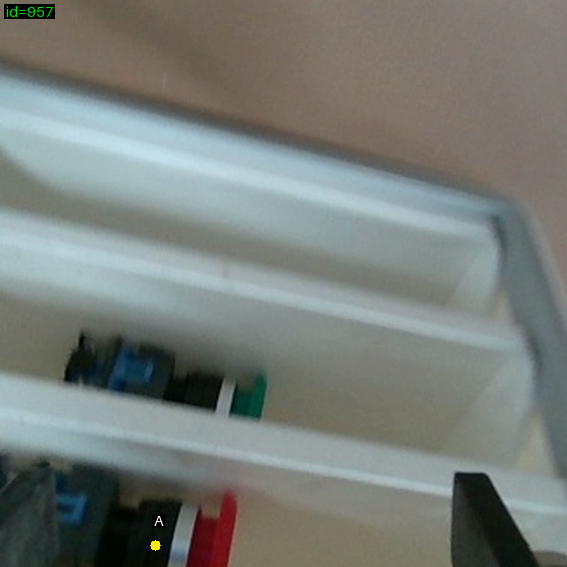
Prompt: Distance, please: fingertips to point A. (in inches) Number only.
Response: 2.1

